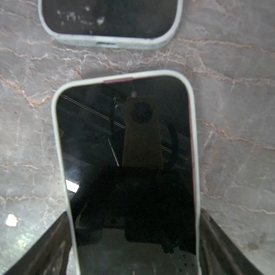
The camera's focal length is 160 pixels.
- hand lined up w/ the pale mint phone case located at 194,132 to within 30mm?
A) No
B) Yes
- A)
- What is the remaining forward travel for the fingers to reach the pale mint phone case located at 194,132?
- 0.7in
